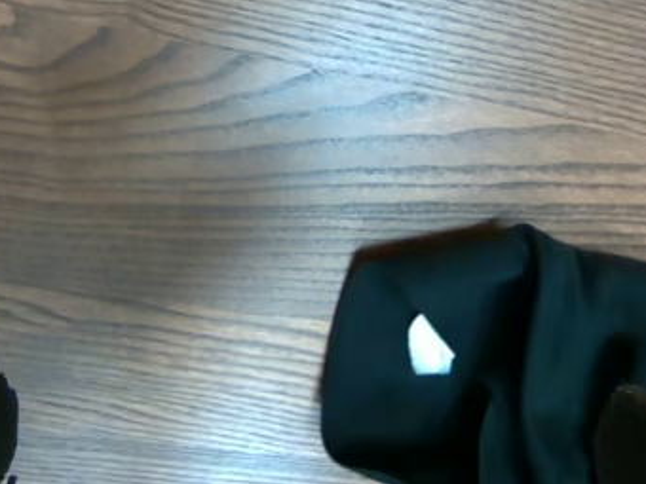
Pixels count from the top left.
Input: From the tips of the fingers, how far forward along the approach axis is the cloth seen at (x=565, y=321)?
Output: 184 mm
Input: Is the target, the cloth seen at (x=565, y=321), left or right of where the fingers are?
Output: Right
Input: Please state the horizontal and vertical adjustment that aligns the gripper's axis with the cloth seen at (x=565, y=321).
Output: Right by 130 mm; down by 128 mm
